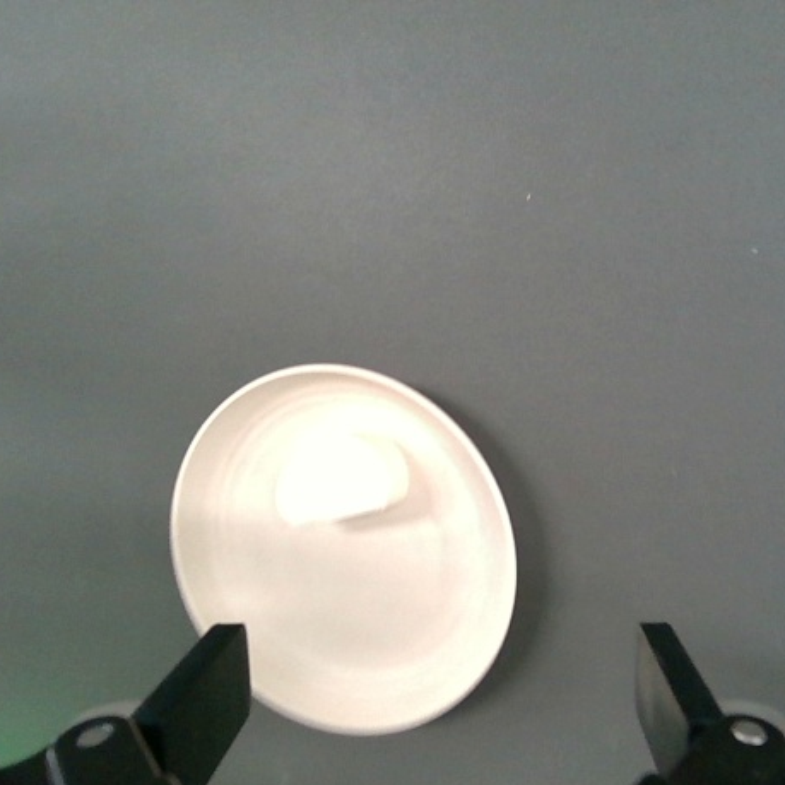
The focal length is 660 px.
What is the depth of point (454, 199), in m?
0.328
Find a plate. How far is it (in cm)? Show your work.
Pixel: (368, 589)
Edges: (221, 404), (470, 691)
Size in pixels = √((470 - 221)² + (691 - 404)²) = 380 px
Actual size ≈ 19.3 cm
Depth = focal length × actual size / size in pixels = 660 × 19.3 / 380 = 33.5 cm
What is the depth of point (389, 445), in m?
0.338
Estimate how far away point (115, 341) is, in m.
0.385
